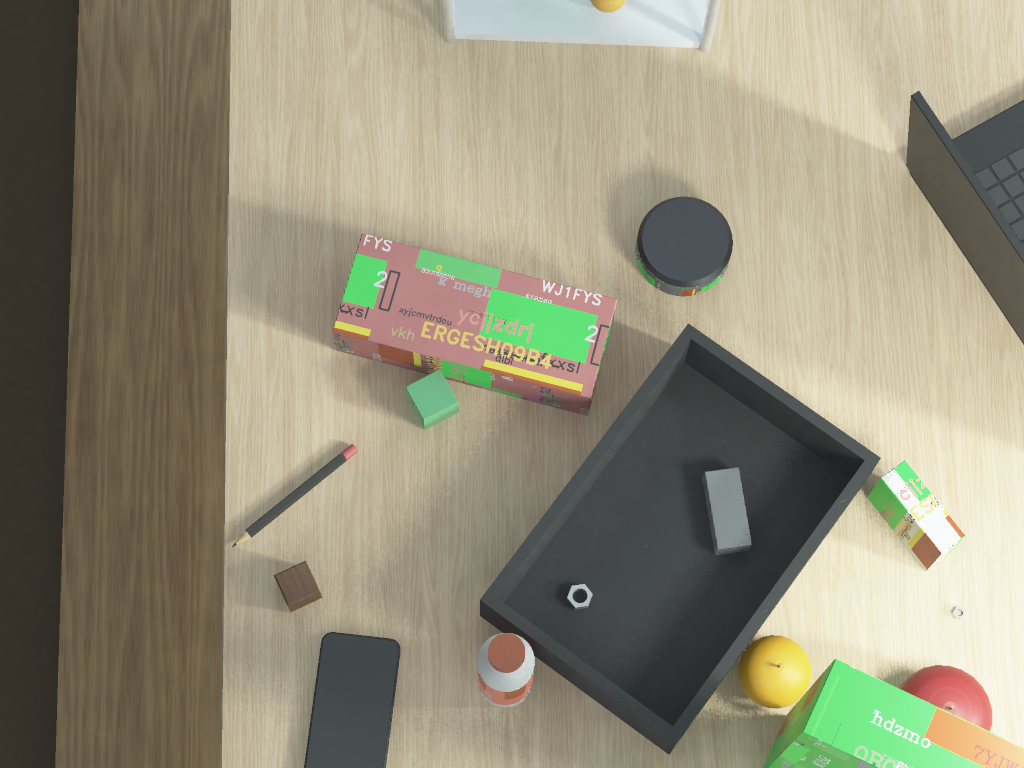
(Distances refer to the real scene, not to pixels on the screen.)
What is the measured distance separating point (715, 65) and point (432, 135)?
0.269 metres

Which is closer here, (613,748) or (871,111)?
(613,748)

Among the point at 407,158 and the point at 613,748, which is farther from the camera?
the point at 407,158

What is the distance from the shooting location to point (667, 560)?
2060 mm

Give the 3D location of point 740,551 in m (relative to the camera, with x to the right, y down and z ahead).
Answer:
(0.198, 0.145, 2.061)

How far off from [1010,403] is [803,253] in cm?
22.7

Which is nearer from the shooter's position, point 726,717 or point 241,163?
point 726,717

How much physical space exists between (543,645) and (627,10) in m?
0.609

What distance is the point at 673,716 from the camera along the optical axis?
6.638 ft

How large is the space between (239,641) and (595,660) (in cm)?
30.6

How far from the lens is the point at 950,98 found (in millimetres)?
2185

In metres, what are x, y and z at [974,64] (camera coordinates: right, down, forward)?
(0.427, -0.295, 2.194)

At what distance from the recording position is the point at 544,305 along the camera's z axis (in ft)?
6.767

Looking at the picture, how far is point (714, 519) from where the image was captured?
204.5cm

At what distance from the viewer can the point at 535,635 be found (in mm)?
1968

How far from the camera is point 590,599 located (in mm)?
2040

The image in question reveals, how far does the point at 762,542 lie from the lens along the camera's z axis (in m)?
2.066

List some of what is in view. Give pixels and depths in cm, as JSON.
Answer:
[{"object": "block", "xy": [727, 511], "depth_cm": 204.7}, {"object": "box", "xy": [915, 516], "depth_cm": 200.0}]
